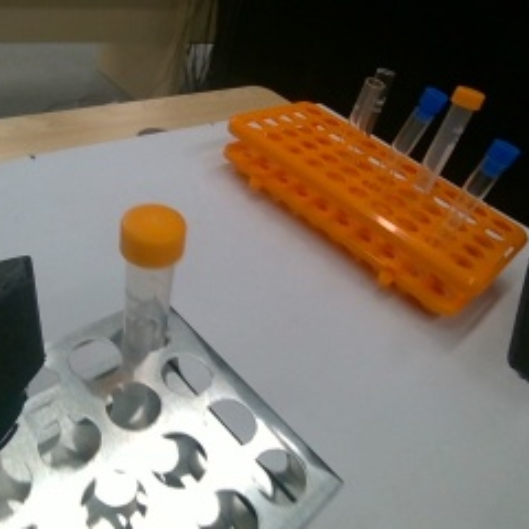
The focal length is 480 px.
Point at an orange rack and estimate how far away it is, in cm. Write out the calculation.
Location: (322, 168)
Edge pixels: (229, 122), (492, 279)
Apparent span = √((492 - 229)² + (279 - 122)²) = 306 px
True span ≈ 23.9 cm
Distance from the camera = focal length × true span / apparent span = 480 × 23.9 / 306 = 37.5 cm
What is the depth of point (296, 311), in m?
0.324
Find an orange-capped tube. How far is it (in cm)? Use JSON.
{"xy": [150, 223], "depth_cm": 15.0}
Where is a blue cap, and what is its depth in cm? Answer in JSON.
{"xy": [501, 153], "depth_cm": 29.3}
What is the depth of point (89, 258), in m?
0.315
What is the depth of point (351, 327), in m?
0.325
